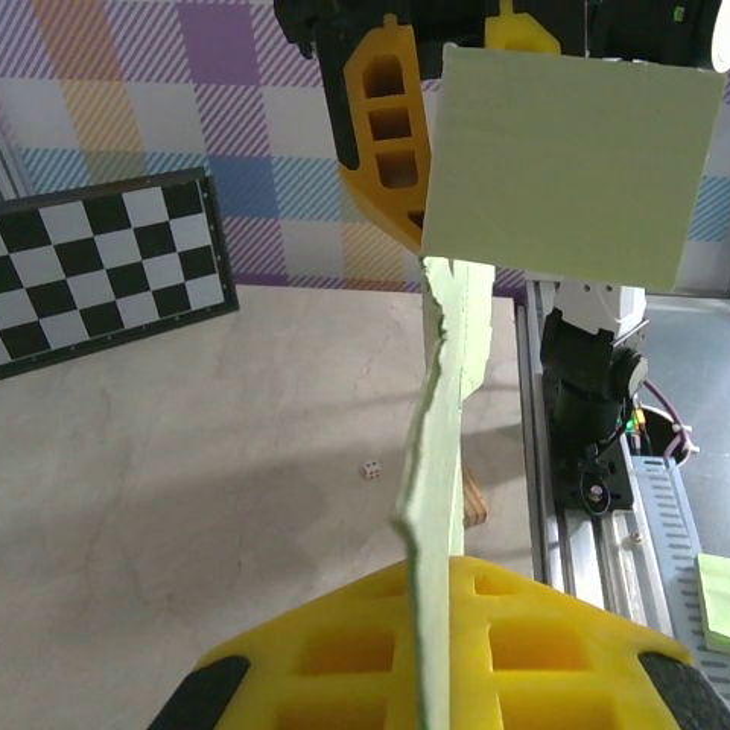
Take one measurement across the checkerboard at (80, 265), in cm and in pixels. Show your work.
True size ~ 18.2 cm
Opposite edges: (65, 193), (98, 349)
Size in the image = sqrt((98 - 65)**2 + (349 - 193)**2) = 159 px
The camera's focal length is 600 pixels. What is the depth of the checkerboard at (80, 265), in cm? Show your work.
Depth = focal length * true size / size in the image = 600 * 18.2 / 159 = 68.7 cm
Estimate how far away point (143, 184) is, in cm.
65.0
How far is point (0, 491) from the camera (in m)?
0.53
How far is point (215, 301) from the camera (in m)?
0.76
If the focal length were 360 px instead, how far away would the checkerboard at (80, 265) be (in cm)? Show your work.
Depth = focal length * true size / size in the image = 360 * 18.2 / 159 = 41.2 cm
